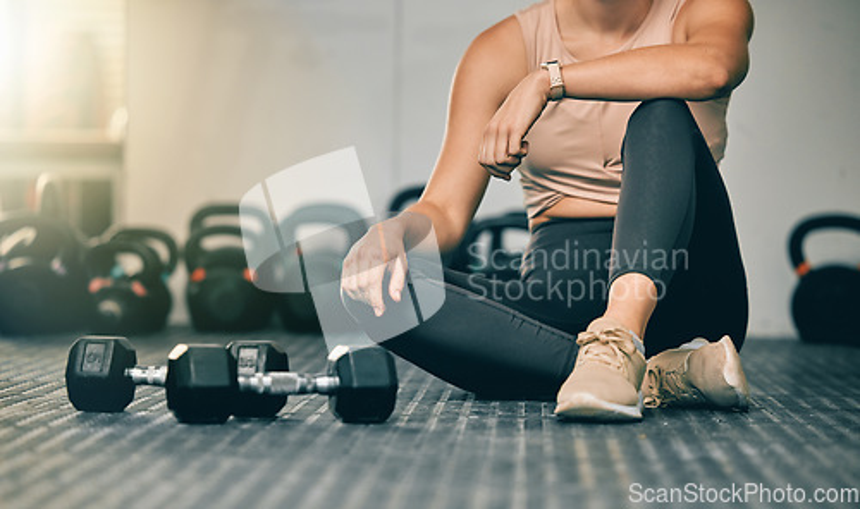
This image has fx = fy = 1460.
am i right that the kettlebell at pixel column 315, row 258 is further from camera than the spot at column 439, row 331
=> Yep
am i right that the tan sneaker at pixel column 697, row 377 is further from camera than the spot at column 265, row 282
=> Nope
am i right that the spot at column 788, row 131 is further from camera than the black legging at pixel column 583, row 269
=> Yep
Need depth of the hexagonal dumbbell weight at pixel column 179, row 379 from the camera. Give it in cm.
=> Approximately 180.1 cm.
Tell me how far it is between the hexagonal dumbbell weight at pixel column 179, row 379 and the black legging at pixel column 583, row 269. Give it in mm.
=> Best guess: 608 mm.
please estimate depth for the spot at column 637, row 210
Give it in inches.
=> That's 73.4 in.
